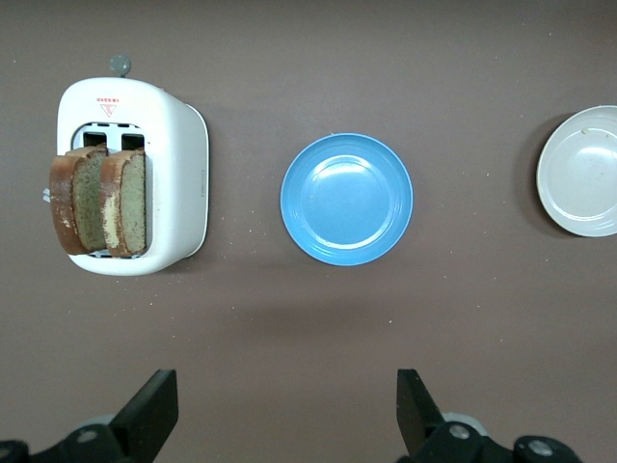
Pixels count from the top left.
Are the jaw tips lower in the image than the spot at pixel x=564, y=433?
No
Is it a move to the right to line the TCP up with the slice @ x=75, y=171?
No
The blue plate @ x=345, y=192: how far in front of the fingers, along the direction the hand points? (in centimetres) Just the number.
42.1
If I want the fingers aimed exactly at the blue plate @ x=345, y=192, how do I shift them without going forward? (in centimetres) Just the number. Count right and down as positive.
6.1, -9.2
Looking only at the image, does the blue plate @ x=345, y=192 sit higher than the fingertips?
Yes
